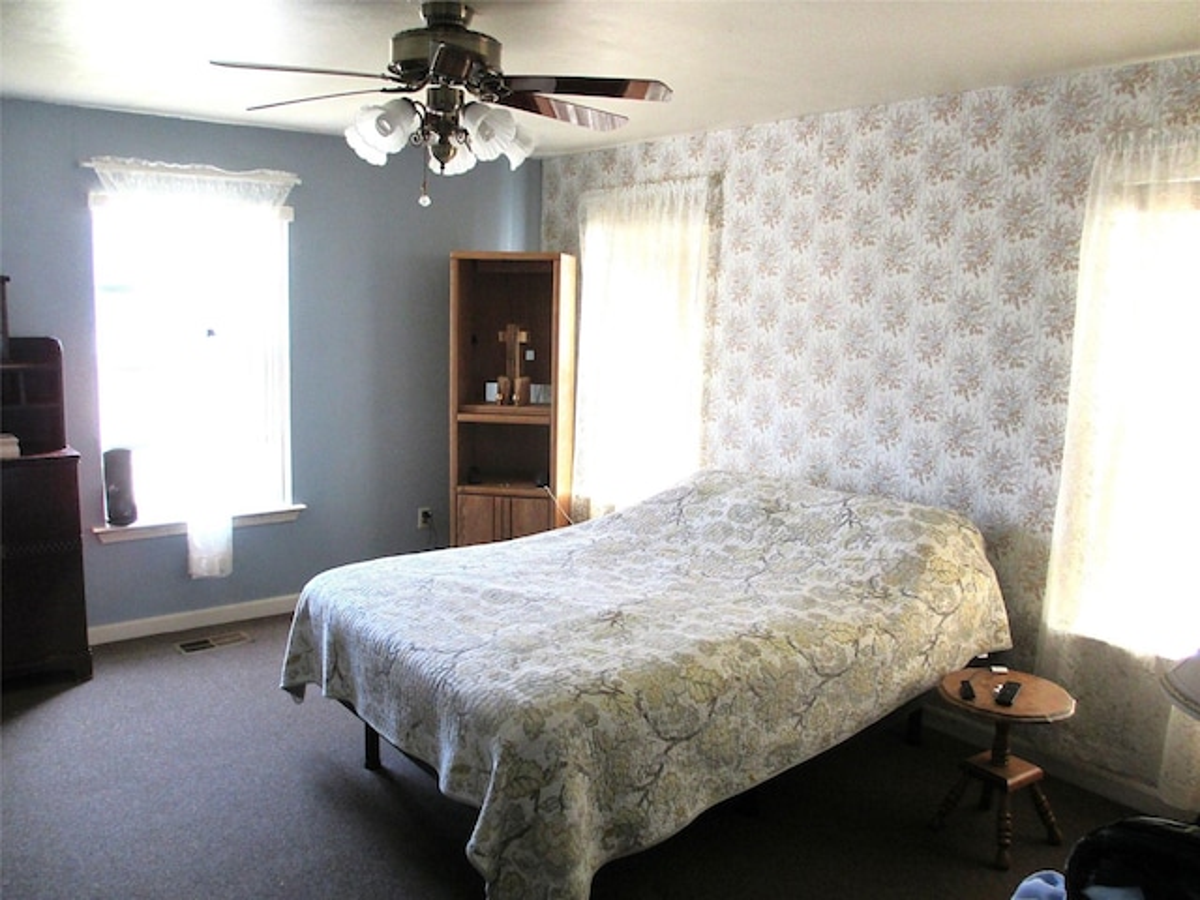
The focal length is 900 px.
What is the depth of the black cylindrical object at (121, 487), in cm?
407.0
